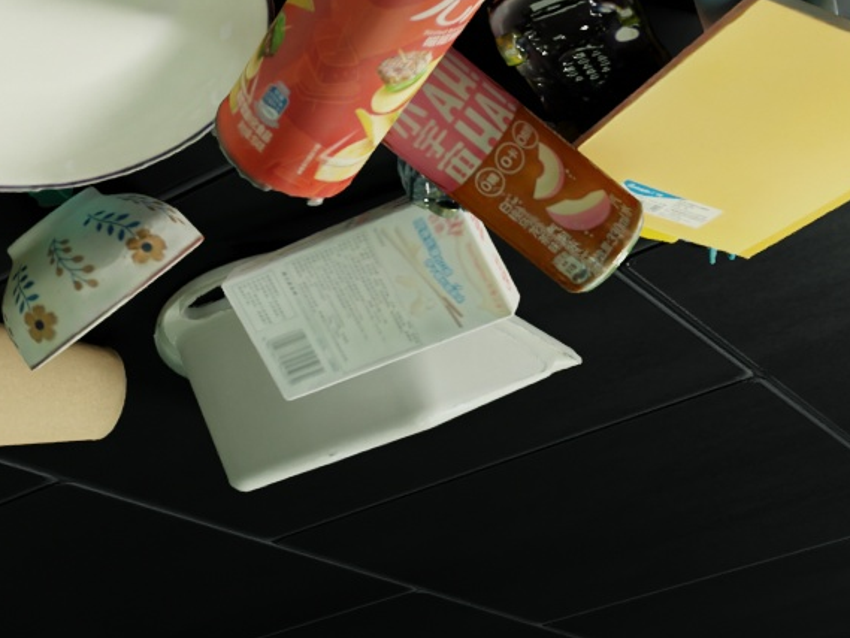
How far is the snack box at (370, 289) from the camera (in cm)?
80.3
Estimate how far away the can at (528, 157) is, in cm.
66.7
